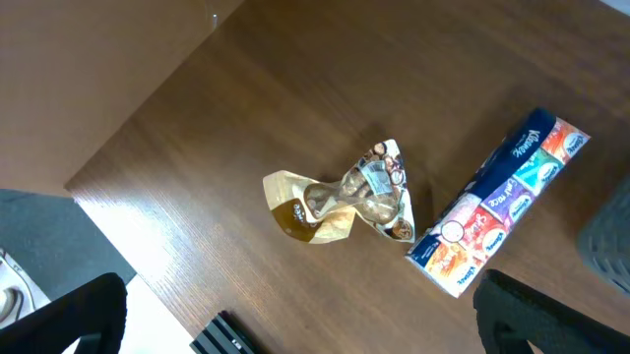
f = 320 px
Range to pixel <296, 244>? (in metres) approximately 0.478 m
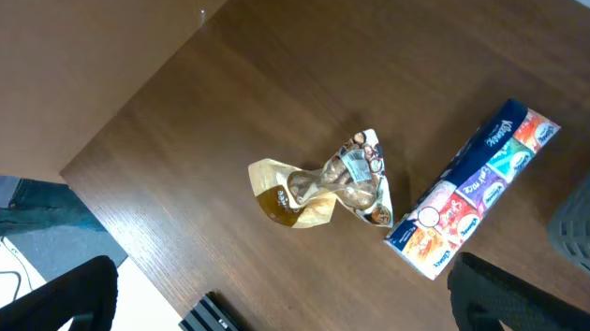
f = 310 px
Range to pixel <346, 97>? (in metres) approximately 0.513 m
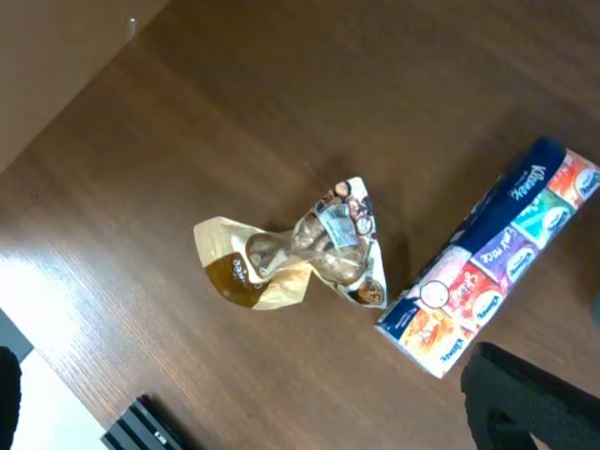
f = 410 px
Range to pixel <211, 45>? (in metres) approximately 0.549 m
